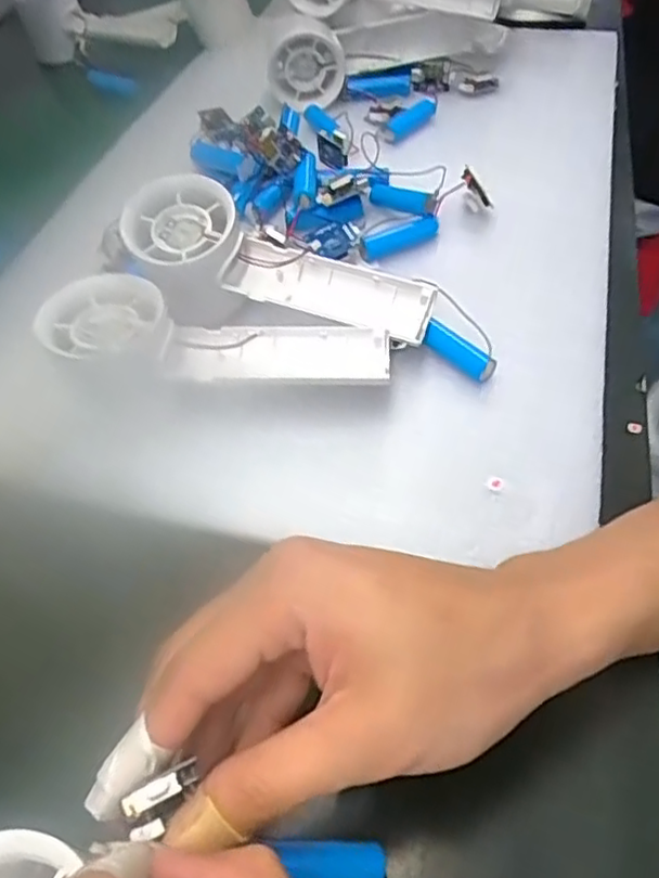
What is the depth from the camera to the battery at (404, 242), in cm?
41.2
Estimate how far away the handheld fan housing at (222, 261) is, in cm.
35.2
